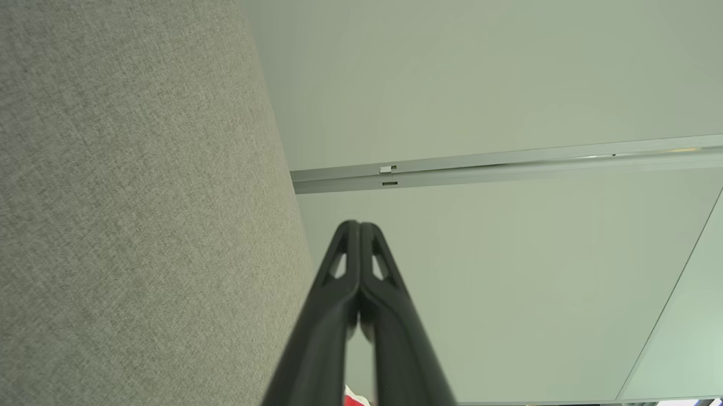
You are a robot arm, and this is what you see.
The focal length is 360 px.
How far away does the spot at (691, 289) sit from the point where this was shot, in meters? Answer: 0.909 meters.
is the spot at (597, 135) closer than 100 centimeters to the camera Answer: Yes.
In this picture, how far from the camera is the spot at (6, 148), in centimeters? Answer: 11.4 centimeters.
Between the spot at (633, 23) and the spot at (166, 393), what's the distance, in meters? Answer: 0.809 meters.
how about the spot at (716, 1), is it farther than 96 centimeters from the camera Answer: No.
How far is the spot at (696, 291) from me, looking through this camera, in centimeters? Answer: 91.4 centimeters.
